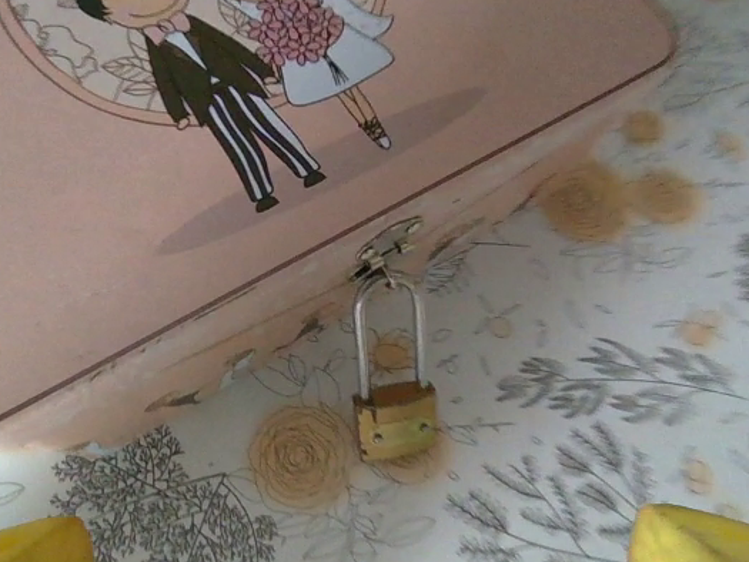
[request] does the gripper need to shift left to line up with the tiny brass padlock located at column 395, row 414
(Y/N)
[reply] N
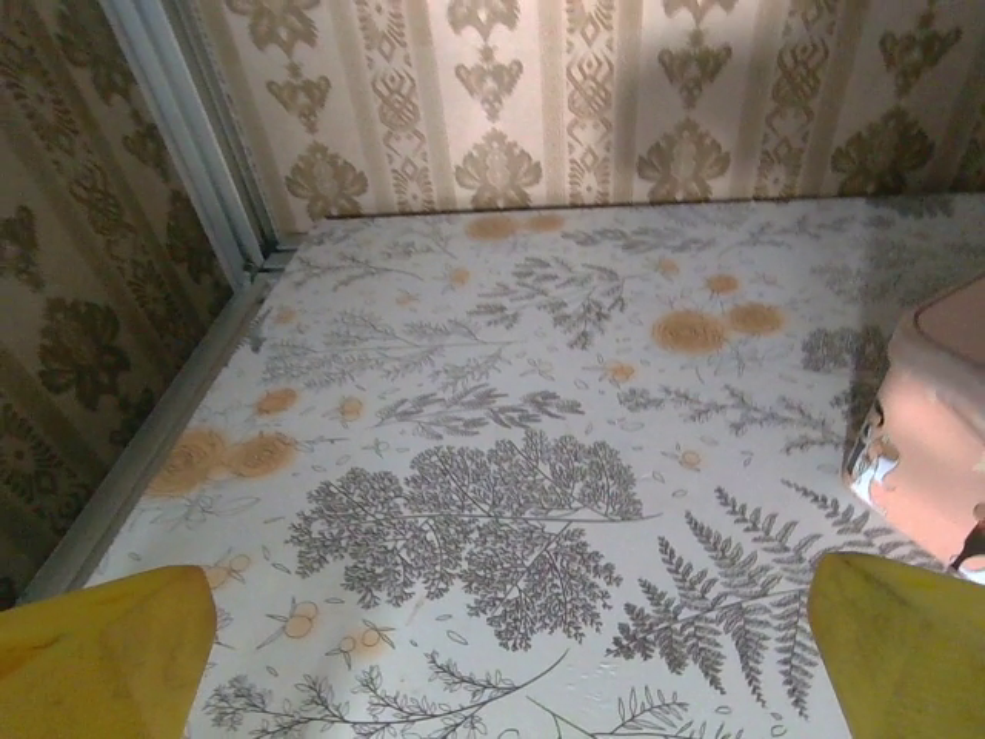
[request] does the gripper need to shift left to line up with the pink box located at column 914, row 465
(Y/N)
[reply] N
